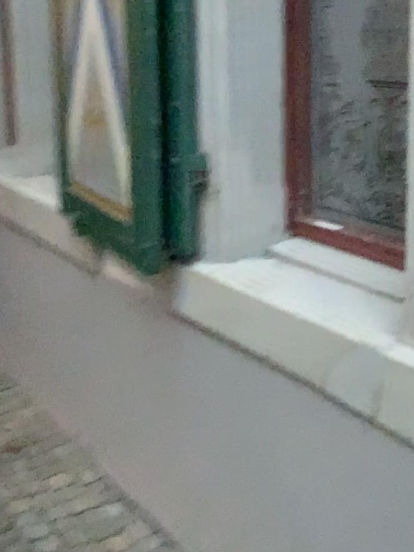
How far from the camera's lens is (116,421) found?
290 centimetres

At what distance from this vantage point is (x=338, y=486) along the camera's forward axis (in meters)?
1.91

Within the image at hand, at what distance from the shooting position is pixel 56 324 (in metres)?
3.29

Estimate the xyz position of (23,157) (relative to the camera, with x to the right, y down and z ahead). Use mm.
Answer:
(-725, -470, 3919)

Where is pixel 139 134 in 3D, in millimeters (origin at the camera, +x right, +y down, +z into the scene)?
(-158, -332, 2302)

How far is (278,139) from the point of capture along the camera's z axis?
237cm

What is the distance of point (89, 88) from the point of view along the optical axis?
2.52 meters

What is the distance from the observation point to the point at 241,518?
230cm

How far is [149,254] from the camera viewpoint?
2379 millimetres

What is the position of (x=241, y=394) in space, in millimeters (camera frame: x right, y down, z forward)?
(78, 257, 2210)

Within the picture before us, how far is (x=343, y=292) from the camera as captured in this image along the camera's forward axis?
2056mm

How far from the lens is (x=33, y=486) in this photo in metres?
3.12

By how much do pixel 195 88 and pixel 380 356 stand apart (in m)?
0.85
